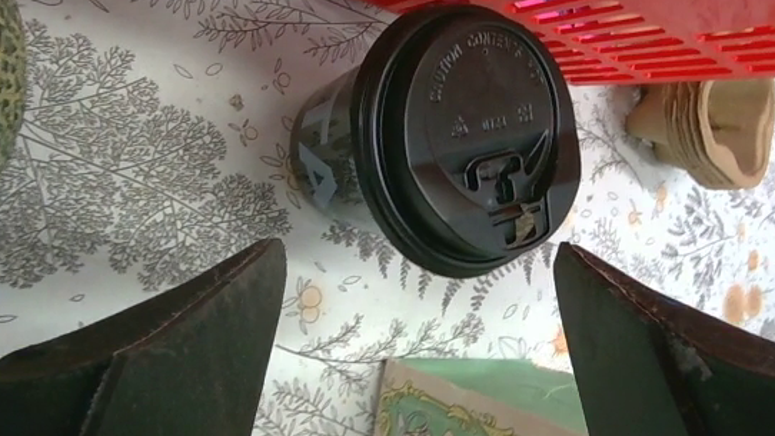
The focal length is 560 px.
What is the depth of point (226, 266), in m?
0.12
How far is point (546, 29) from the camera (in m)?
0.26
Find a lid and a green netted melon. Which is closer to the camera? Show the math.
Lid: pixel (466, 145), depth ~ 17.3 cm
Green netted melon: pixel (2, 45), depth ~ 11.9 cm
Comparison: 11.9 < 17.3
Closer: green netted melon
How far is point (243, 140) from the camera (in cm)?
23.5
